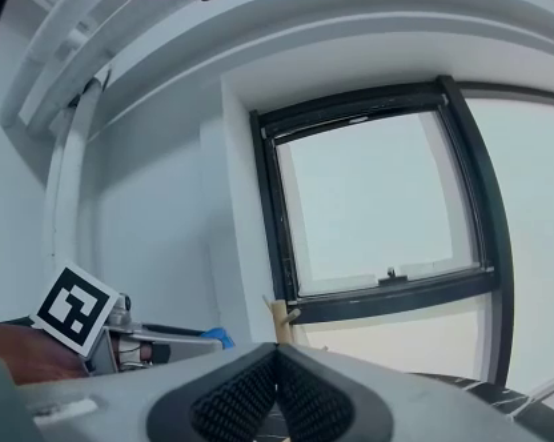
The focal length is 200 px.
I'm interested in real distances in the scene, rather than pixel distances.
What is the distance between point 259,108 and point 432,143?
2.634ft

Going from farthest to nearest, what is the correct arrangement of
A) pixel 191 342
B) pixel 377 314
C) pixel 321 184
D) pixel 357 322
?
pixel 321 184, pixel 357 322, pixel 377 314, pixel 191 342

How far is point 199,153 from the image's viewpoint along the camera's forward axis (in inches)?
25.12

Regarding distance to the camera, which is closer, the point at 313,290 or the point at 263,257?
the point at 263,257

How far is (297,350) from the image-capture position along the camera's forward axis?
0.293 feet

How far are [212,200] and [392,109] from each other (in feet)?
2.701

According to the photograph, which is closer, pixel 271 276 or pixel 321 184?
pixel 271 276

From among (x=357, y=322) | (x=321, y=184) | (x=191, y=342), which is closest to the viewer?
(x=191, y=342)

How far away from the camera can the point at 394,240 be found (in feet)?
2.485

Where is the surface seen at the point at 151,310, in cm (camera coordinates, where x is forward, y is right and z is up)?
(61.2, -45.7, -31.6)

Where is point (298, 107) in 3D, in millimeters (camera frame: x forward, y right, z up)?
(878, 100, 531)

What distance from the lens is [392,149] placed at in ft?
2.625

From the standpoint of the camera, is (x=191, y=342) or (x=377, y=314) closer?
(x=191, y=342)

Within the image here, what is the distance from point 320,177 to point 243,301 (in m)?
0.616

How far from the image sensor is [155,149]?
0.708m

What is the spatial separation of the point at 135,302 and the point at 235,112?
821mm

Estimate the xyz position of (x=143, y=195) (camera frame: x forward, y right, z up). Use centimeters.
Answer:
(69.1, -51.1, 10.8)

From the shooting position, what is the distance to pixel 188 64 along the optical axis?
2.438ft

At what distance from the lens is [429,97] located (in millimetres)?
696

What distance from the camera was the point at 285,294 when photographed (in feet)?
2.458

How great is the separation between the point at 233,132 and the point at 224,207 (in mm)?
290

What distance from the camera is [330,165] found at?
866 mm

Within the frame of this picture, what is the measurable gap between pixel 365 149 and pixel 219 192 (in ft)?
2.152
